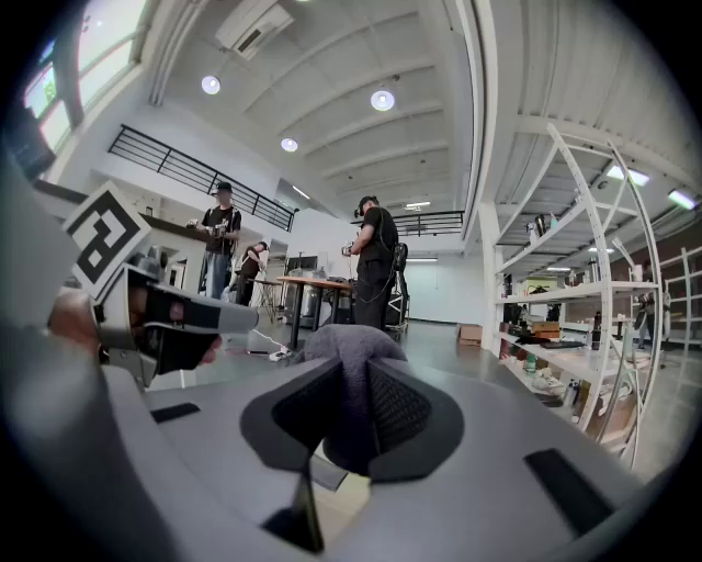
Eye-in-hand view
How far away from the viewer does pixel <340, 319> sit? -> That's 2.34 m.
Measure how far pixel <231, 156> and pixel <245, 337> are from each other. -> Best guess: 5.69 m.
which is nearer, pixel <219, 169> or pixel <337, 203> -> The nearer one is pixel <219, 169>.
